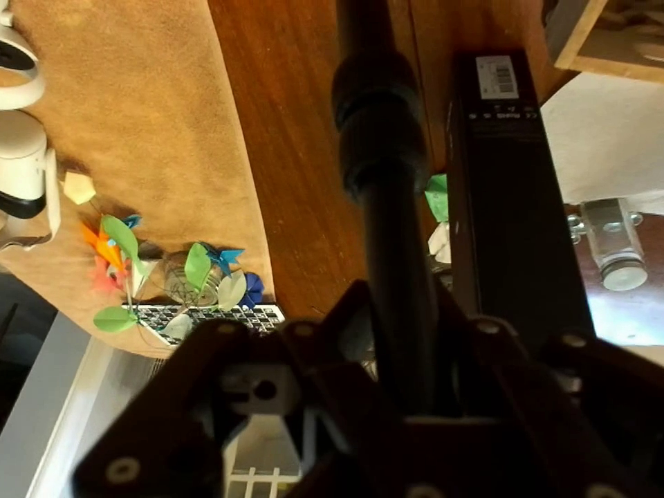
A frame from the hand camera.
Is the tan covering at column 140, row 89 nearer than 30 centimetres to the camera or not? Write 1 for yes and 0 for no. 0
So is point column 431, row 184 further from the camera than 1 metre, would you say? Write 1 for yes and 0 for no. 0
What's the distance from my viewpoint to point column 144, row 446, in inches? It's roughly 3.3 inches from the lens.
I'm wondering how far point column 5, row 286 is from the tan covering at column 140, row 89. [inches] ~90.2 inches
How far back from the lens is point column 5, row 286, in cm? The depth is 234.2 centimetres.
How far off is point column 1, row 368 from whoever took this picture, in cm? I'd estimate 284.6 centimetres.
